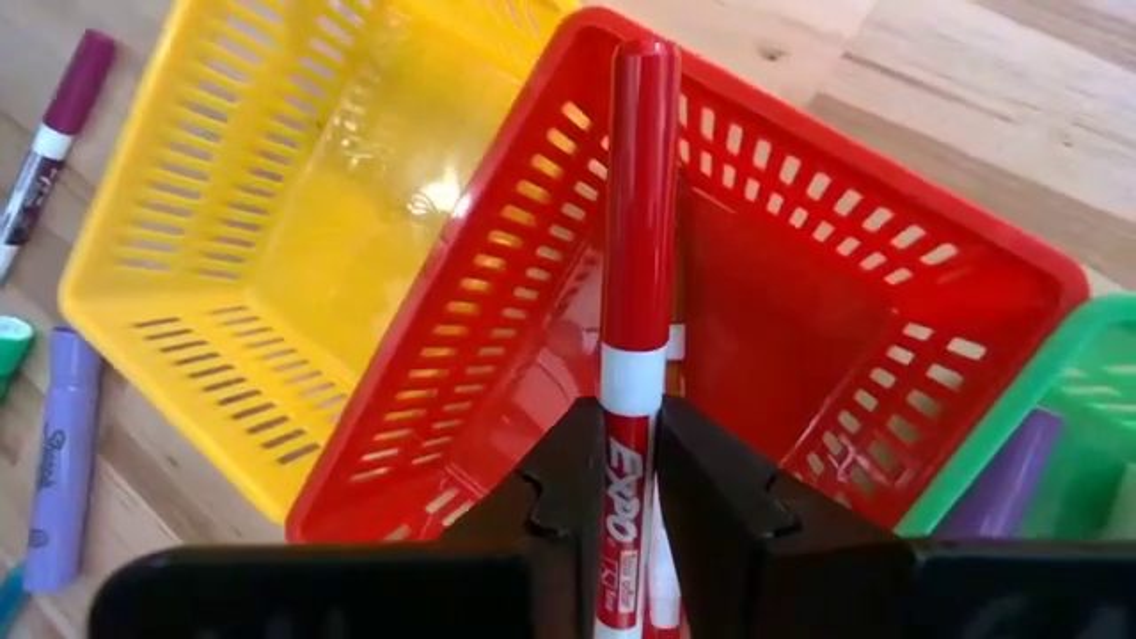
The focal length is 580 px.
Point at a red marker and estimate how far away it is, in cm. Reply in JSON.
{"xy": [648, 70], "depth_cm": 8.0}
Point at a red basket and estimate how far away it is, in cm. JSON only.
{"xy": [877, 302], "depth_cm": 15.0}
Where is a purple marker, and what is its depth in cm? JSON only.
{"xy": [77, 362], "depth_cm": 24.1}
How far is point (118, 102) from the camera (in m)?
0.248
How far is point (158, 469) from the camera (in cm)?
24.5
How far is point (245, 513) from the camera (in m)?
0.230
